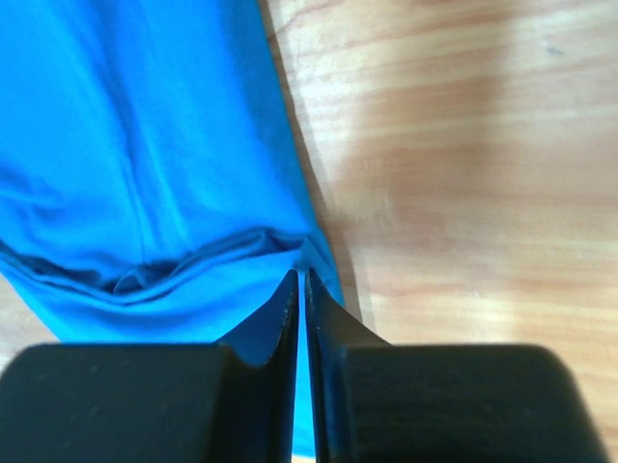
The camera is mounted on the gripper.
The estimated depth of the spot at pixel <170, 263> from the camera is 0.183 meters.
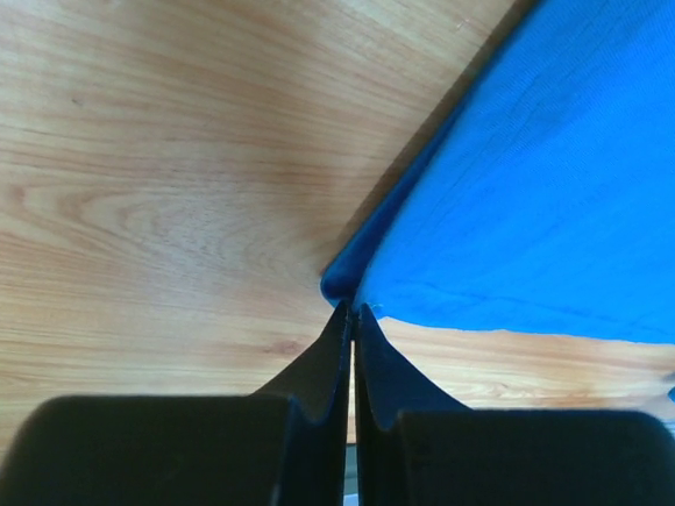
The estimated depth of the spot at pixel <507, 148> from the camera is 0.117 meters.
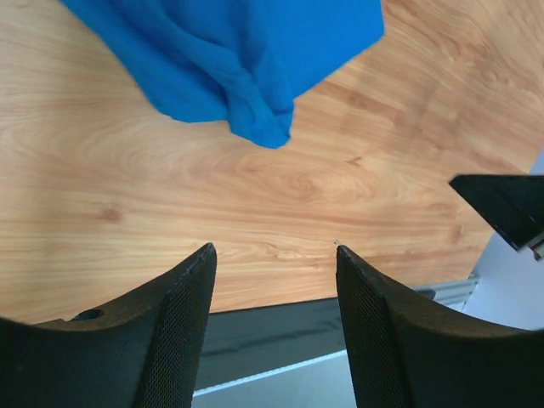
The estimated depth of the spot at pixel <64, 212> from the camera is 0.246 meters.
